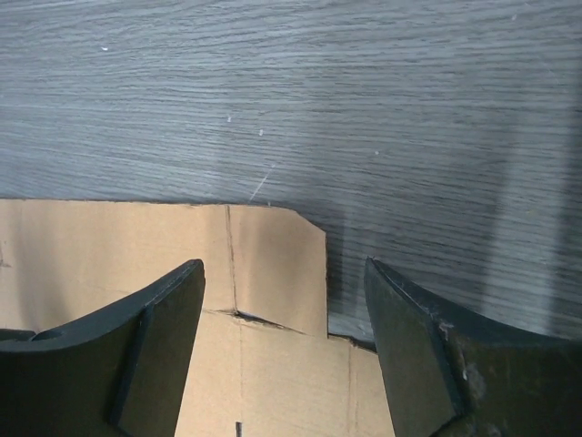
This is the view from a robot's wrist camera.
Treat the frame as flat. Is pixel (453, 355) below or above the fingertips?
below
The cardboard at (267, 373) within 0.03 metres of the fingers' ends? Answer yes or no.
no
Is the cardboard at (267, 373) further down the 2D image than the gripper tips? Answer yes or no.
yes
